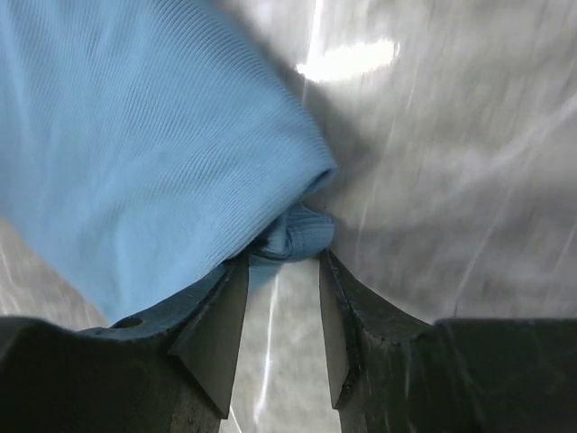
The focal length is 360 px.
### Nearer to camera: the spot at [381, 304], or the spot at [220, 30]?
The spot at [381, 304]

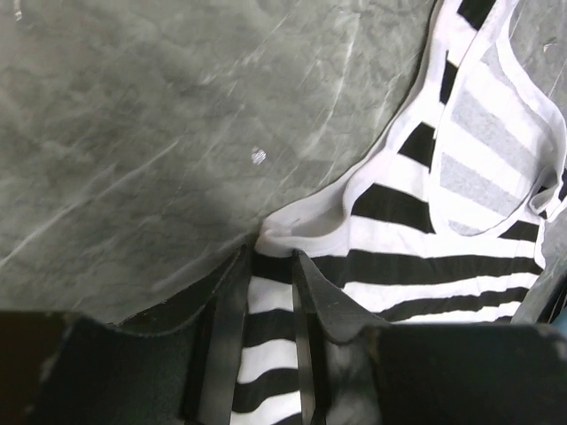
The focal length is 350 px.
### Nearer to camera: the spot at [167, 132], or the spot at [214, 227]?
The spot at [167, 132]

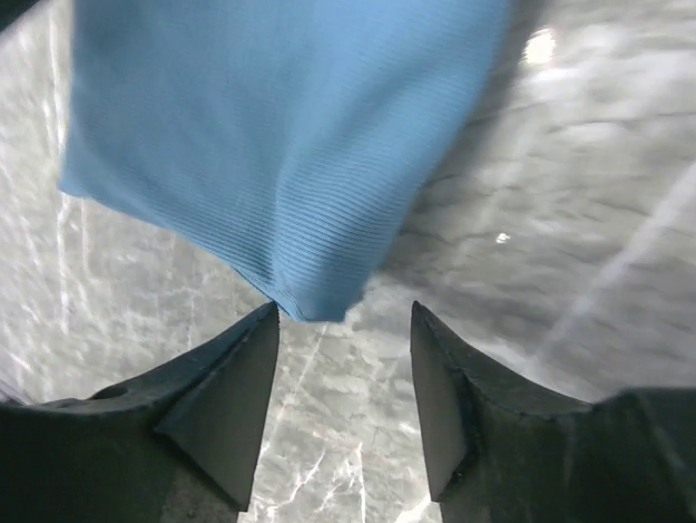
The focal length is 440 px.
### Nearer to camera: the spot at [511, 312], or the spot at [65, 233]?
The spot at [511, 312]

